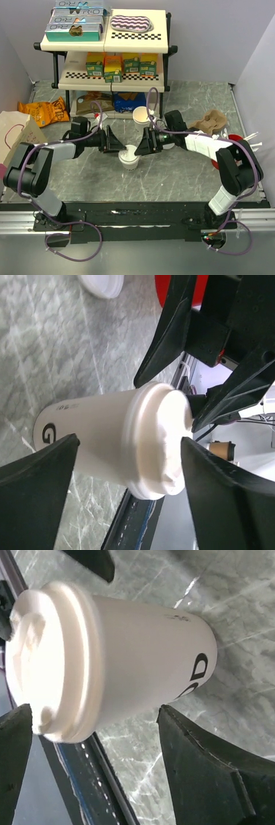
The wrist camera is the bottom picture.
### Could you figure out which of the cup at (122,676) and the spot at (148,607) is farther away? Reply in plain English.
The spot at (148,607) sits farther back.

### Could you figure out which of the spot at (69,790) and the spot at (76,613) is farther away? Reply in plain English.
The spot at (69,790) sits farther back.

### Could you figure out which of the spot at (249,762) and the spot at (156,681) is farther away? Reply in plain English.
The spot at (156,681) sits farther back.

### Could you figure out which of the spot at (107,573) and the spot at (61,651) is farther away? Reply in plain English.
The spot at (107,573) sits farther back.

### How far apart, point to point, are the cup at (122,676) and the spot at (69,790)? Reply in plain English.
About 0.329 metres.

